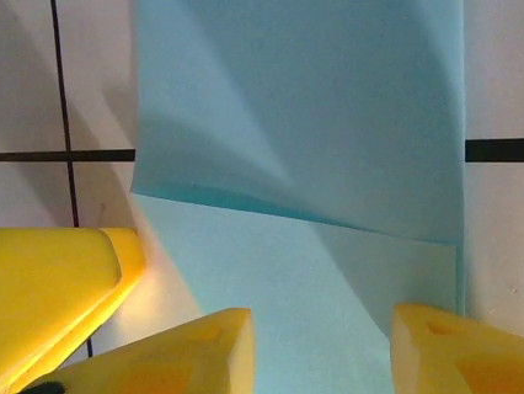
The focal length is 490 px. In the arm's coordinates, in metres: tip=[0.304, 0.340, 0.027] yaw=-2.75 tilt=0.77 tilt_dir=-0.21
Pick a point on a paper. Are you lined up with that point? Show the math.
Paper: at (298, 37)
Where the gripper would land, going straight down: (358, 311)
Offset right in the picture: about -0.013 m
Offset up in the picture: about 0.060 m
Picture right, in the arm's axes = (cos(yaw), sin(yaw)) = (cos(-2.75), sin(-2.75)) = (-0.924, -0.382)
Picture up, in the arm's axes = (-sin(yaw), cos(yaw)) = (0.382, -0.924)
Move = offset right * picture right + offset up * picture up = -0.013 * (-0.924, -0.382) + 0.060 * (0.382, -0.924) = (0.035, -0.050) m
New position = tip + move = (0.304, 0.340) + (0.035, -0.050) = (0.339, 0.290) m
Length of the move = sqrt(0.035^2 + (-0.050)^2) = 0.061 m
Lined up (within 0.02 m)? 0.061 >= 0.02, so no
